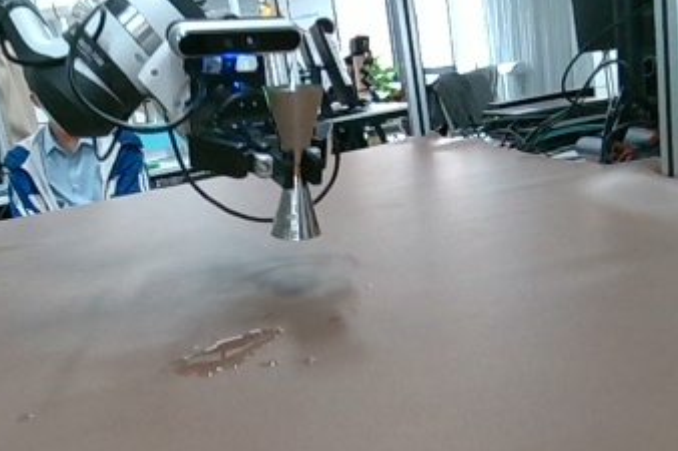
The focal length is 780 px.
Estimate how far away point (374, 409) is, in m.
0.40
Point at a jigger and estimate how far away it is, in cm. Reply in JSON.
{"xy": [293, 107], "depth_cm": 60.3}
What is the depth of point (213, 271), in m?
0.80
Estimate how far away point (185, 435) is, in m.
0.41
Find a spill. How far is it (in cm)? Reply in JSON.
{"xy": [227, 353], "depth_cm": 52.9}
